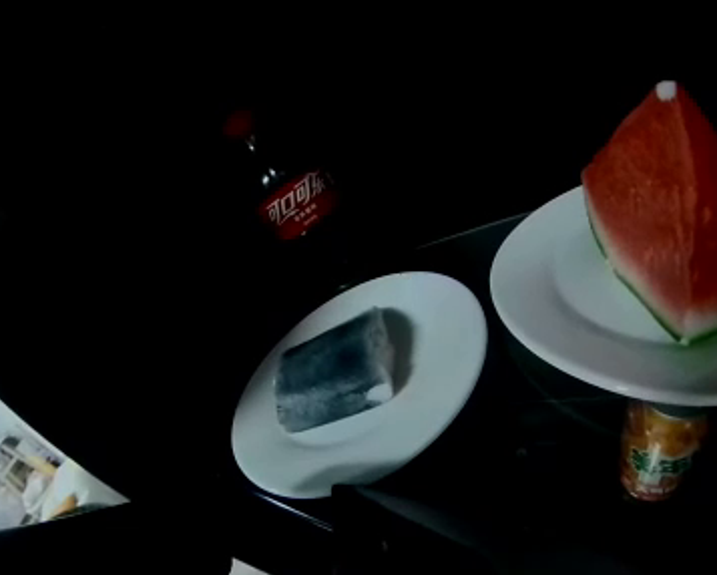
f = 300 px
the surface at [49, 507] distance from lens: 879 mm
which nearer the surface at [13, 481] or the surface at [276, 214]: the surface at [276, 214]
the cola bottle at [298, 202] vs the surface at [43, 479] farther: the surface at [43, 479]
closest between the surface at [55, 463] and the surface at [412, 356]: the surface at [412, 356]
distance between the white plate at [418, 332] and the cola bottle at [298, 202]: 104 mm
